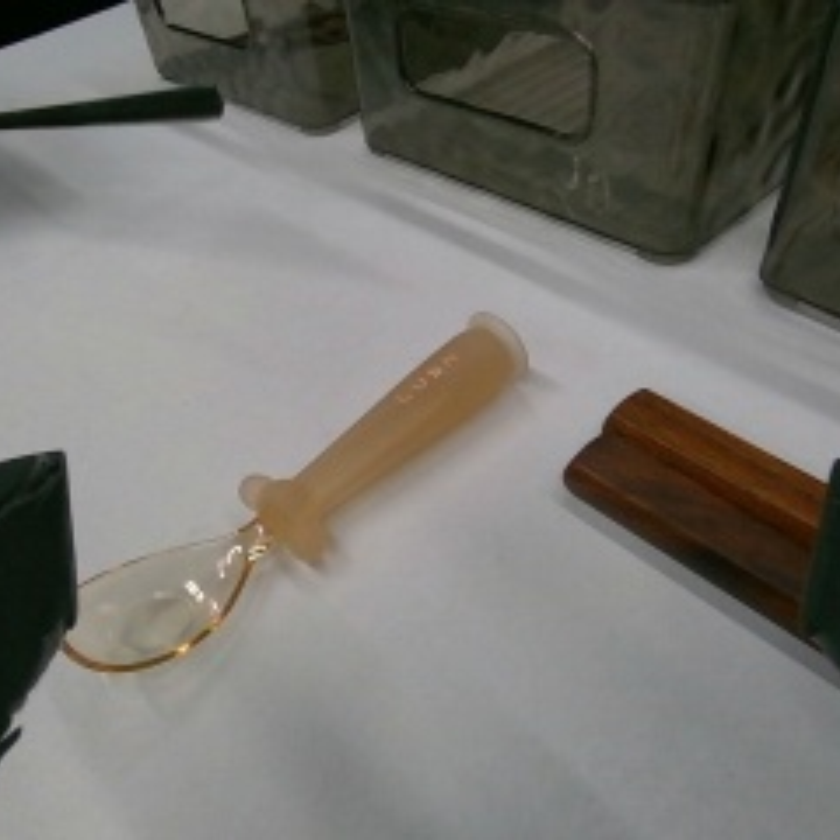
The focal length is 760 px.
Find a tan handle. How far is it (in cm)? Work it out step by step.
Pixel: (449, 386)
Opposite edges: (268, 531), (499, 323)
Size in pixels = sqrt((499 - 268)**2 + (531 - 323)**2) = 311 px
Real size ~ 8.1 cm
Depth = focal length * real size / size in pixels = 760 * 8.1 / 311 = 19.8 cm
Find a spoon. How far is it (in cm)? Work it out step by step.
Pixel: (155, 603)
Opposite edges: (76, 657), (524, 351)
Size in pixels = sqrt((524 - 76)**2 + (657 - 351)**2) = 543 px
Real size ~ 12.8 cm
Depth = focal length * real size / size in pixels = 760 * 12.8 / 543 = 17.9 cm
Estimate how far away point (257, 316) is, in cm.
24.4
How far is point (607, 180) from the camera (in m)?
0.227
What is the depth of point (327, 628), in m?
0.161
